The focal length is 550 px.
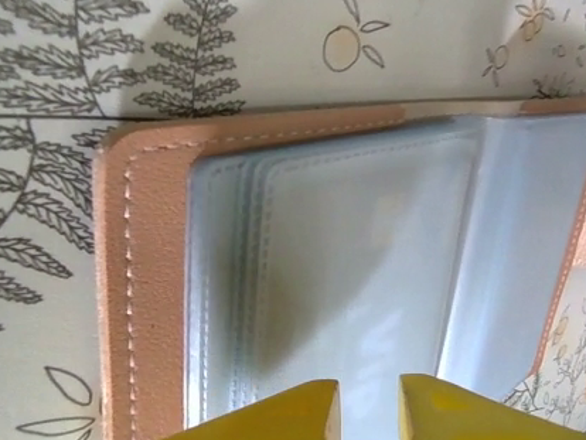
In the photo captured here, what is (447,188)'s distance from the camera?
0.111 m

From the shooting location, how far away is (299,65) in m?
0.091

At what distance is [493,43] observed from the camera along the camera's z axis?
0.399 ft

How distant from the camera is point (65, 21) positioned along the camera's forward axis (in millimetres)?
67

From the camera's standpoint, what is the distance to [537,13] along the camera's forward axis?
0.423ft

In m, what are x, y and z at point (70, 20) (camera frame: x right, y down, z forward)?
(-0.026, -0.024, 0.068)

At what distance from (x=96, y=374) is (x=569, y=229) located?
0.477ft

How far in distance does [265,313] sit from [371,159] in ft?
0.103

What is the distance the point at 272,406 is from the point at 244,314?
1.6 cm

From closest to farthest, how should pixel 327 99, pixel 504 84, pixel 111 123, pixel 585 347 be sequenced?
pixel 111 123 < pixel 327 99 < pixel 504 84 < pixel 585 347

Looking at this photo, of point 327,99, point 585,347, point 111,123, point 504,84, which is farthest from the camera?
point 585,347

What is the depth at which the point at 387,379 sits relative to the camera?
4.82 inches

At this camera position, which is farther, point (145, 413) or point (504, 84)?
point (504, 84)

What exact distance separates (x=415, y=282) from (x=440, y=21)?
2.13 inches

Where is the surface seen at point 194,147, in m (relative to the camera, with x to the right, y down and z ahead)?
(-0.013, -0.010, 0.077)

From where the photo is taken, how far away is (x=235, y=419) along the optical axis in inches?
3.06

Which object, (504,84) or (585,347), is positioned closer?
(504,84)

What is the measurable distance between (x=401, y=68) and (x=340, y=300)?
0.046m

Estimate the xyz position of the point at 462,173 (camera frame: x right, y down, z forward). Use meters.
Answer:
(0.035, -0.010, 0.112)

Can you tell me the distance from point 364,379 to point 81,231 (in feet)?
0.217

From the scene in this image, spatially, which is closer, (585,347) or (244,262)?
(244,262)

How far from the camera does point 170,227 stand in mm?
79

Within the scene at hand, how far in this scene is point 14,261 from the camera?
74mm
